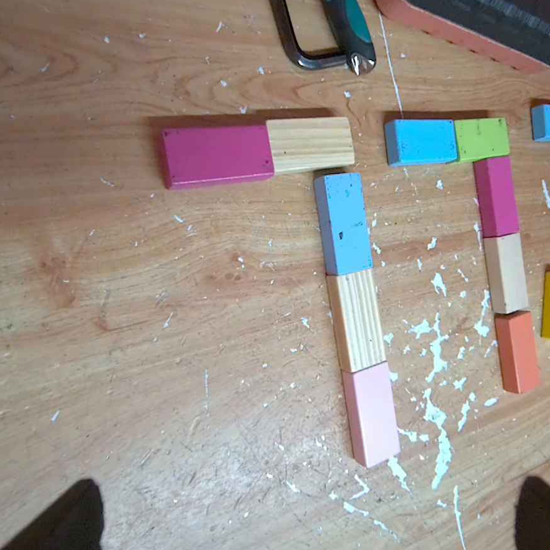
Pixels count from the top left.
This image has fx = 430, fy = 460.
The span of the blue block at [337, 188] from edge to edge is 3.1cm.
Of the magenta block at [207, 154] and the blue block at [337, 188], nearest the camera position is the magenta block.
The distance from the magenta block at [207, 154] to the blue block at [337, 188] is 8.5cm.
